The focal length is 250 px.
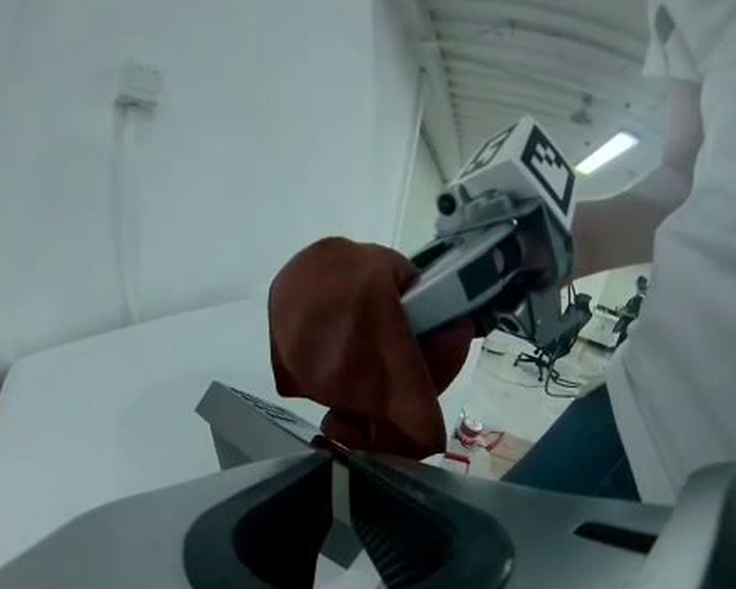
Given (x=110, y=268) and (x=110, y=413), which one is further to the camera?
(x=110, y=268)

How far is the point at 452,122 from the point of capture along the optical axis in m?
2.904

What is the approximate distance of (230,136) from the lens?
1.844ft

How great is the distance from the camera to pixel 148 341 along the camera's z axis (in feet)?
1.233

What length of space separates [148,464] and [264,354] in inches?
10.70

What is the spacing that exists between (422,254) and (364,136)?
1.289 metres

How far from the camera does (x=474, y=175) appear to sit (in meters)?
0.182

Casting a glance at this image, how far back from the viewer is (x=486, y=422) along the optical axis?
197.5 centimetres

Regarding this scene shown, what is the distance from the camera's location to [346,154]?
1111 mm

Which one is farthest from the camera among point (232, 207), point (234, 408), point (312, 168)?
point (312, 168)

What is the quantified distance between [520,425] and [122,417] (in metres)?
2.684

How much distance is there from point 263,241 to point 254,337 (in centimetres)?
39.7

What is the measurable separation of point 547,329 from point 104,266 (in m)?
0.691

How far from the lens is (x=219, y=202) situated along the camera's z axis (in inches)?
23.07

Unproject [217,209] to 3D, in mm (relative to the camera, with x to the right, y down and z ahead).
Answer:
(-381, -232, 587)

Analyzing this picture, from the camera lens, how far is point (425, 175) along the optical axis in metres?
3.384

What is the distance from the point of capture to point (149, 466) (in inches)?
6.71

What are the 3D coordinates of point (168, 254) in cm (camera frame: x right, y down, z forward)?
(-45.5, -10.6, 48.9)

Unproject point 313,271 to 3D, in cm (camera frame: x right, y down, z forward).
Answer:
(-3.0, -1.3, 13.9)

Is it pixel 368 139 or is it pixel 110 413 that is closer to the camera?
pixel 110 413

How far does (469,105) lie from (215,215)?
3.199 metres

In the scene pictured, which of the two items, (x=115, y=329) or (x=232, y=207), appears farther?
(x=232, y=207)

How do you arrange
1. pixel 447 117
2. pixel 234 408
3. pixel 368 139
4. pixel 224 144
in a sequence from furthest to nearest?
pixel 447 117 > pixel 368 139 > pixel 224 144 > pixel 234 408
